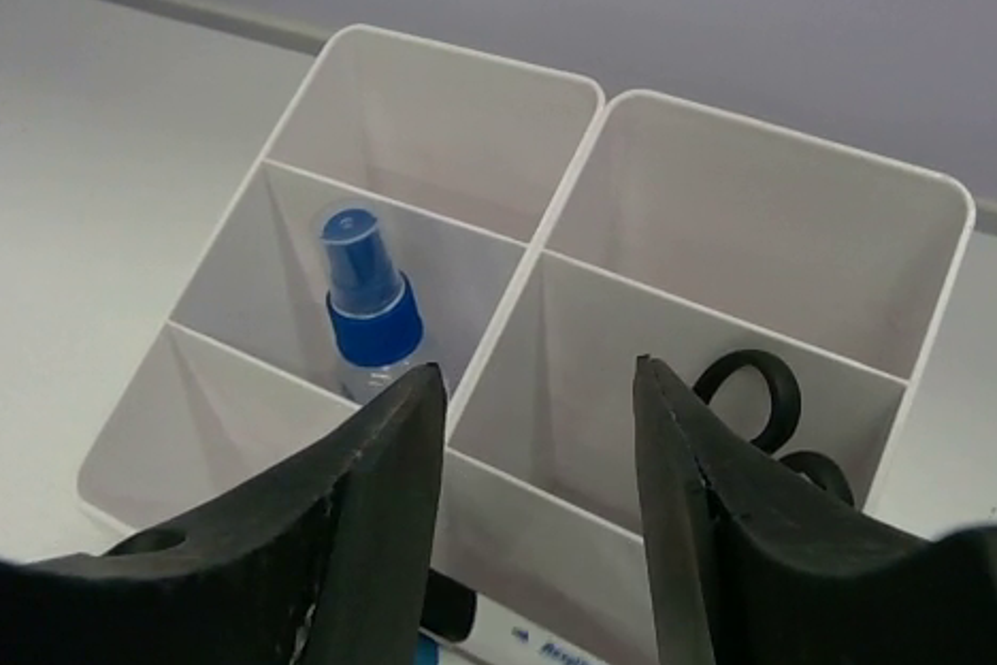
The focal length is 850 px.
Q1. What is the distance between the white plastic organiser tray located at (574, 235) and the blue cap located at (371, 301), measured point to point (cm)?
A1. Estimated: 5.8 cm.

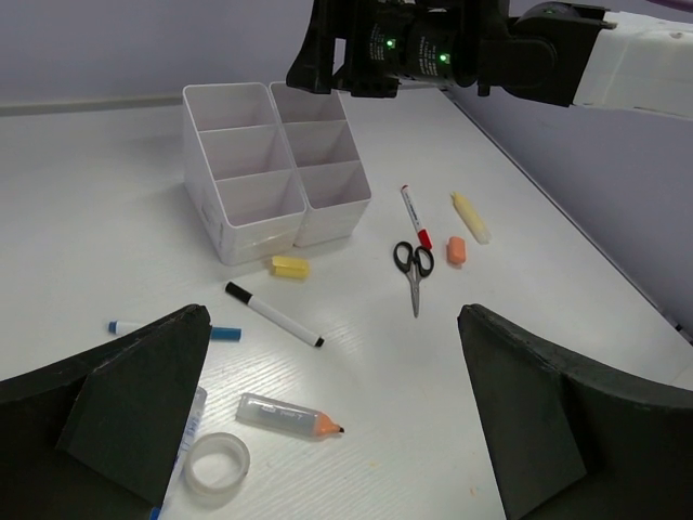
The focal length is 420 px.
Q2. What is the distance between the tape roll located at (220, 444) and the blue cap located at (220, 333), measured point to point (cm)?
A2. Estimated: 10.8 cm.

